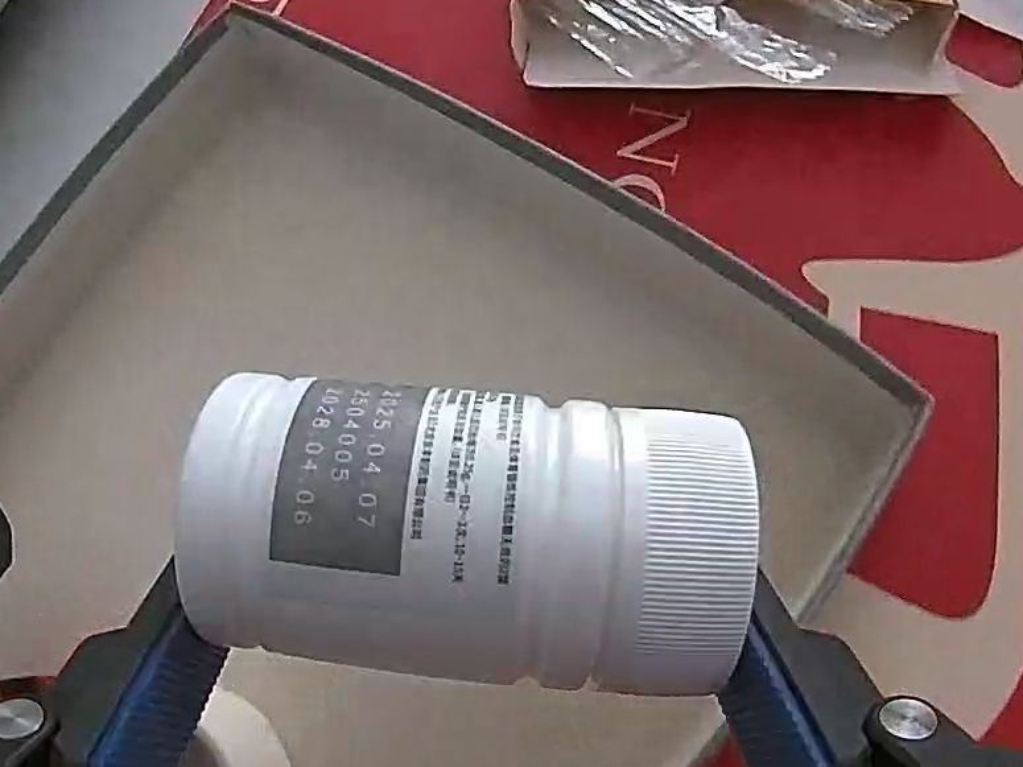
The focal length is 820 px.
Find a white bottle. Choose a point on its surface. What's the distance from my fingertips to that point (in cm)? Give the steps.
Where the fingertips would meet: at (470, 568), depth ≈ 12.9 cm
White bottle: at (457, 533), depth ≈ 8.9 cm
Forward = object depth − fingertip depth = 8.9 − 12.9 = -4.0 cm
Right of the fingertips ≈ -0.2 cm
Down from the fingertips ≈ -1.5 cm
Straight-line distance = √(forward² + right² + down²) = √((-4.0)² + (-0.2)² + (-1.5)²) = 4.3 cm
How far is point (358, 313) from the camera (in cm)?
20.6
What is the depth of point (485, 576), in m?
0.088
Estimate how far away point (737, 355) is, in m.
0.175
